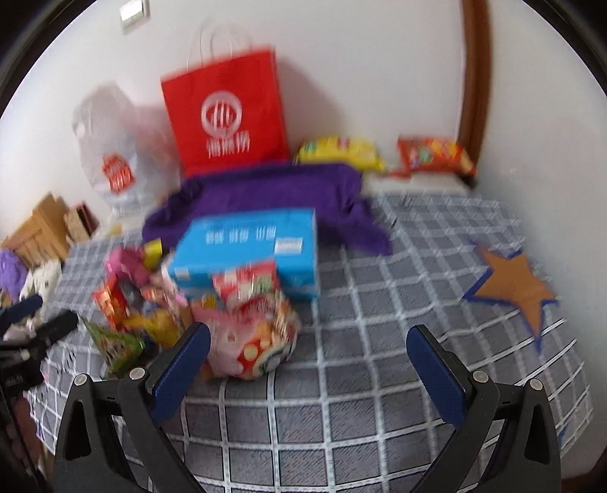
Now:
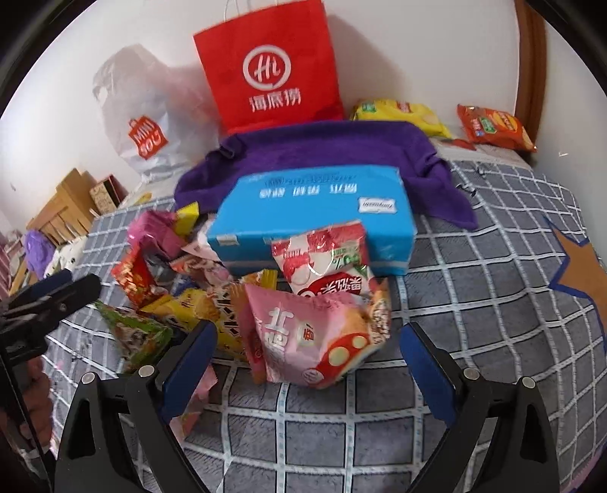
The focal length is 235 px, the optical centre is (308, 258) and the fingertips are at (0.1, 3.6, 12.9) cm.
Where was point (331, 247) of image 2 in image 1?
[251, 279]
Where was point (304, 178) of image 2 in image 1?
[238, 225]
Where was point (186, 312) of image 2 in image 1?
[154, 326]
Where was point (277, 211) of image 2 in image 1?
[217, 252]
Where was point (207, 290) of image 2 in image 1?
[168, 310]
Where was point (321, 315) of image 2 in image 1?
[242, 327]
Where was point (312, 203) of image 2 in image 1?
[241, 246]
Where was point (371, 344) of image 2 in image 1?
[273, 346]
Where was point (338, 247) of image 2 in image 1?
[256, 279]
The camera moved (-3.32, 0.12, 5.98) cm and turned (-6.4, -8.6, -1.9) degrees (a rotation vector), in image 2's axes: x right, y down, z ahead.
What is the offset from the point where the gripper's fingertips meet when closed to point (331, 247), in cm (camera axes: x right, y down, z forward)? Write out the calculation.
In image 1: (251, 279)
Lens distortion: small
Corrected for the turn = (251, 279) rotated by (6.4, 8.6, 1.9) degrees = (287, 251)
Disparity in x = 287 - 331 = -44 px
Pixels from centre = 287 - 308 = -21 px
Depth = (focal length * move right - pixels from centre * move ahead) / disparity = (235 * (-3.32) - (-21) * 5.98) / (-44) = (-780.2 - (-125.58)) / (-44) = -654.62 / (-44) = 14.9 cm
Right of the camera = (x - centre x) * depth / focal length = (331 - 308) * 14.9 / 235 = 1.5 cm
Down from the camera = (y - centre y) * depth / focal length = (247 - 258) * 14.9 / 235 = -0.7 cm
Offset = (right, down, depth) - fingertips = (1.5, -0.7, 14.9) - (0.1, 3.6, 12.9) = (1.4, -4.3, 2.0) cm
Between the fingers? no
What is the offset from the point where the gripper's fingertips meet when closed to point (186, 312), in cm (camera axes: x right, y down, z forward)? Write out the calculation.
In image 1: (154, 326)
Lens distortion: too large to triangulate
Depth ≈ 12.6 cm
Right of the camera ≈ -7.4 cm
Down from the camera ≈ 3.3 cm
Offset = (right, down, depth) - fingertips = (-7.4, 3.3, 12.6) - (0.1, 3.6, 12.9) = (-7.5, -0.3, -0.3) cm
Between the fingers? no
